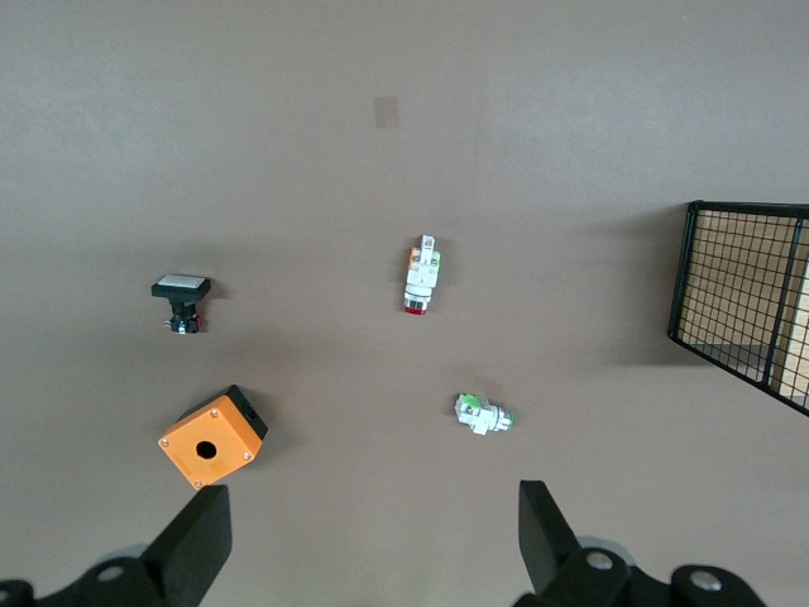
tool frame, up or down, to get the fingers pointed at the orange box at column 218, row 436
down
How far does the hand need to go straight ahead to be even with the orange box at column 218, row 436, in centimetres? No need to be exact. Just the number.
34
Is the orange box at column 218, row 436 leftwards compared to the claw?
Yes.
